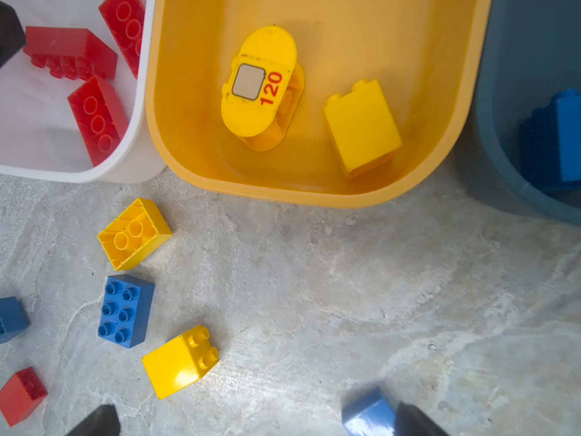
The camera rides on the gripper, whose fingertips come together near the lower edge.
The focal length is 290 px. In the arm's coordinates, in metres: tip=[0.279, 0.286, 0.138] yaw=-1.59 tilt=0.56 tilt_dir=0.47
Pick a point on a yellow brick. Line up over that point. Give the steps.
Yellow brick: at (181, 362)
Going straight down, the gripper lands at: (302, 332)
Error right in the image ~ -0.080 m
Error up in the image ~ -0.018 m
Image right, in the arm's axes = (cos(yaw), sin(yaw)) = (cos(-1.59), sin(-1.59)) = (-0.019, -1.000)
Image up, in the arm's axes = (-sin(yaw), cos(yaw)) = (1.000, -0.019)
Move = error right * image right + error up * image up = -0.080 * (-0.019, -1.000) + (-0.018) * (1.000, -0.019) = (-0.016, 0.080) m
Goal = tip + move = (0.279, 0.286) + (-0.016, 0.080) = (0.263, 0.366) m
Distance to move = sqrt((-0.016)**2 + 0.080**2) = 0.082 m
Already lined up (within 0.02 m)? 0.082 >= 0.02, so no
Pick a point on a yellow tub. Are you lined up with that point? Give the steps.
Yellow tub: at (405, 39)
Going straight down, the gripper lands at: (302, 332)
Error right in the image ~ 0.069 m
Error up in the image ~ 0.180 m
Image right, in the arm's axes = (cos(yaw), sin(yaw)) = (cos(-1.59), sin(-1.59)) = (-0.019, -1.000)
Image up, in the arm's axes = (-sin(yaw), cos(yaw)) = (1.000, -0.019)
Move = error right * image right + error up * image up = 0.069 * (-0.019, -1.000) + 0.180 * (1.000, -0.019) = (0.179, -0.072) m
Goal = tip + move = (0.279, 0.286) + (0.179, -0.072) = (0.458, 0.214) m
Distance to move = sqrt(0.179**2 + (-0.072)**2) = 0.193 m
Lined up (within 0.02 m)? 0.193 >= 0.02, so no
